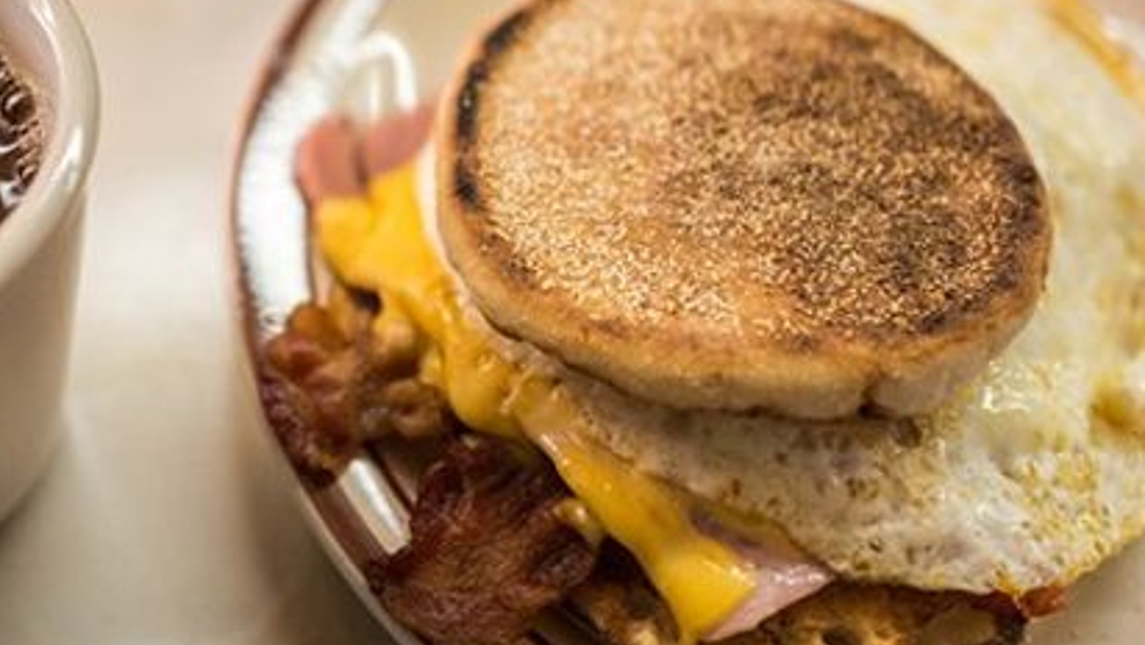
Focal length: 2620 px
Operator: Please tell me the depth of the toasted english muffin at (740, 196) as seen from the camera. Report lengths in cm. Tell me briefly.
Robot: Depth: 39.7cm.
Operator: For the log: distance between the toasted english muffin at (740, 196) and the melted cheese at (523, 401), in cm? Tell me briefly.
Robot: The distance is about 4.7cm.
